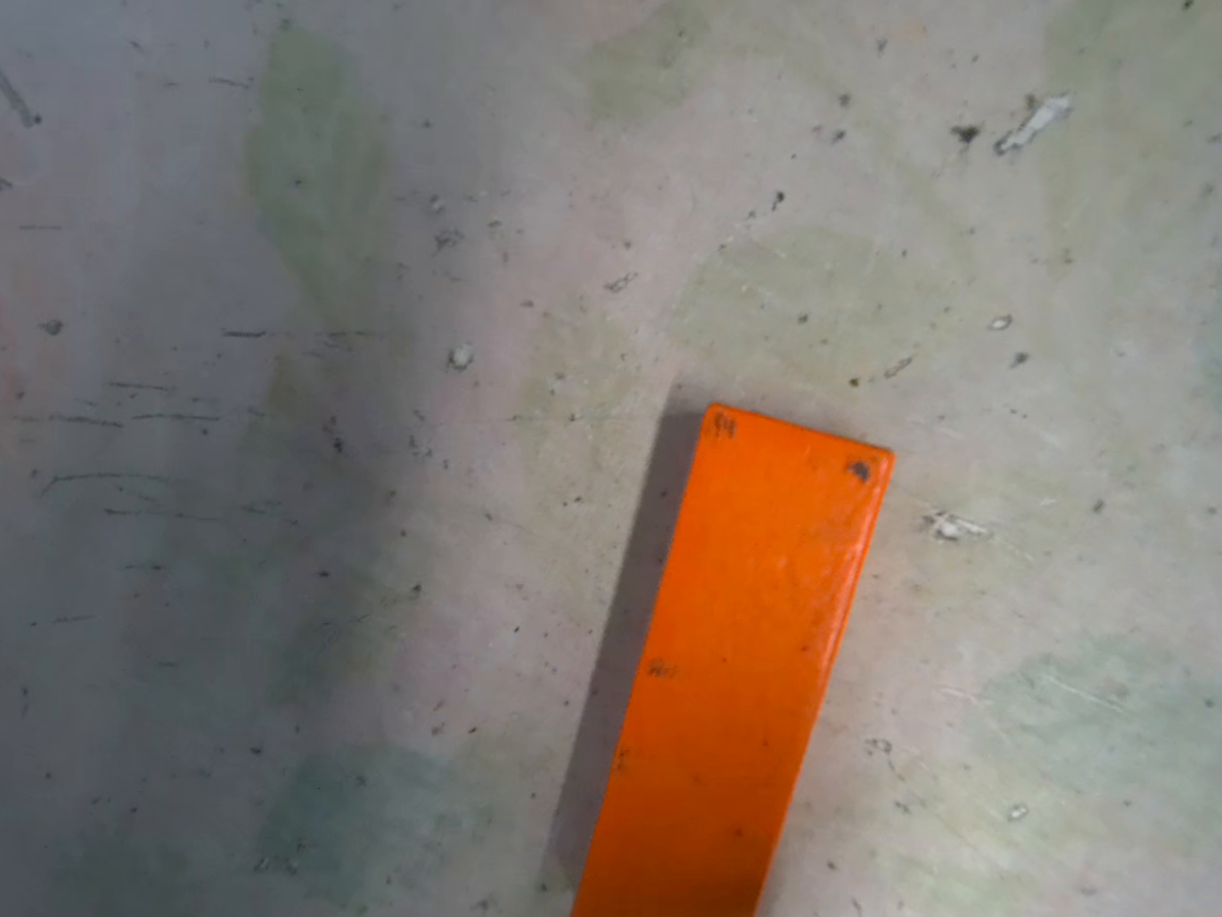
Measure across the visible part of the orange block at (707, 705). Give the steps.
Actual size ≈ 2.7 cm
Edge pixels: (634, 685), (809, 733)
Size in pixels = sqrt((809 - 634)^2 + (733 - 685)^2) = 181 px
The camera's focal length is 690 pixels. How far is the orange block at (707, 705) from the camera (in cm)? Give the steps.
Depth = focal length * actual size / size in pixels = 690 * 2.7 / 181 = 10.3 cm
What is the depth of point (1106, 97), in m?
0.102
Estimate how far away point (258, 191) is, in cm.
12.4
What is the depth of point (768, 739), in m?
0.105
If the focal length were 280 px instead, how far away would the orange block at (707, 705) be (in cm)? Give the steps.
Depth = focal length * actual size / size in pixels = 280 * 2.7 / 181 = 4.2 cm
